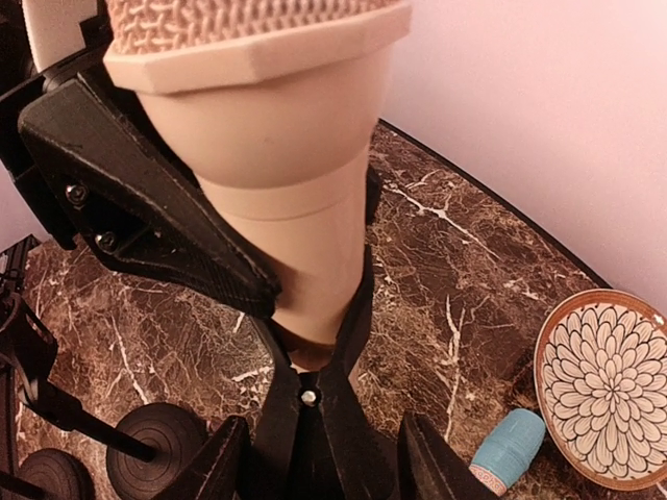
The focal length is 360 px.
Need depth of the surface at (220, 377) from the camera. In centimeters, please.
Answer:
32.9
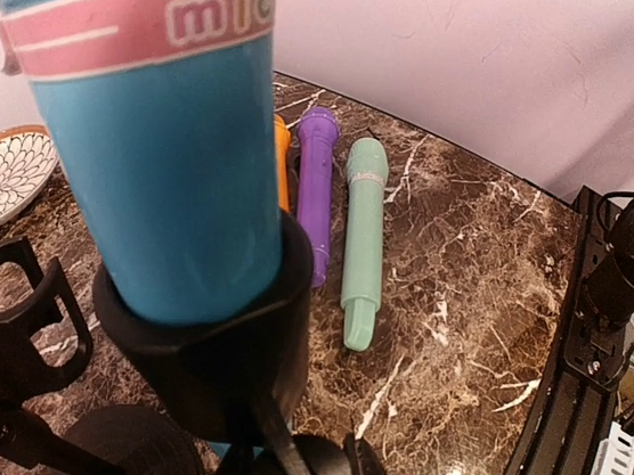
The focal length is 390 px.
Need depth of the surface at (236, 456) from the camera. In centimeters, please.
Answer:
7.5
